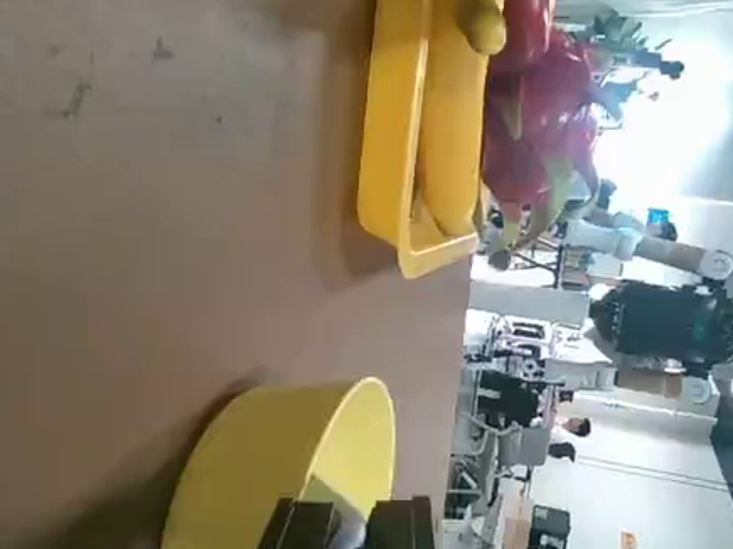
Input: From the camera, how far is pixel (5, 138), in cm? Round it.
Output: approx. 13 cm
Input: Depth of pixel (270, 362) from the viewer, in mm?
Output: approx. 258 mm
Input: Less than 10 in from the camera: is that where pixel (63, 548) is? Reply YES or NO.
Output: YES
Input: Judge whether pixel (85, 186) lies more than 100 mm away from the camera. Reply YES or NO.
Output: YES
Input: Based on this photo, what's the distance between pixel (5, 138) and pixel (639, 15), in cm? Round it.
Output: approx. 665 cm
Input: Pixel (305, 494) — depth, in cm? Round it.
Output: approx. 18 cm
